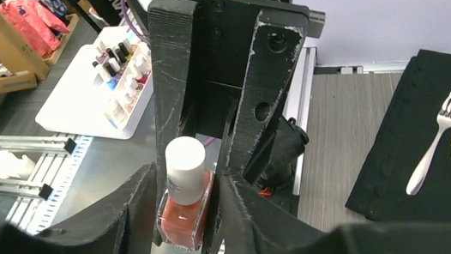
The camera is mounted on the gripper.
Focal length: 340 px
Is the fingertip distance to the white cap @ <185, 151> shorter than 2 inches? Return a boolean. -> True
Is the fingertip distance to the small polish bottle @ <185, 201> shorter than 1.2 inches? Return a boolean. -> True
